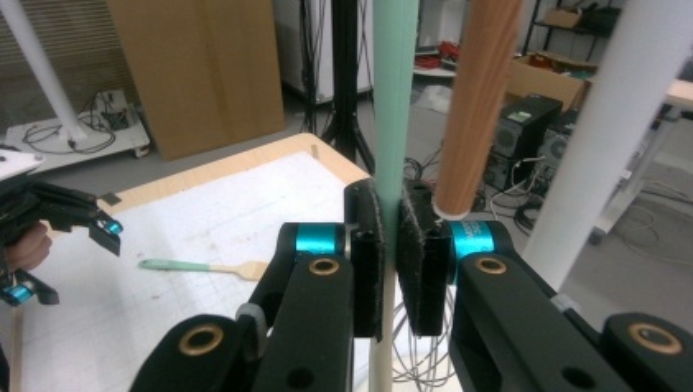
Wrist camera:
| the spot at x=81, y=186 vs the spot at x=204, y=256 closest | The spot at x=204, y=256. |
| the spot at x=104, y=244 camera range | 38 centimeters. |
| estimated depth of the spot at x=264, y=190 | 68 centimeters. |
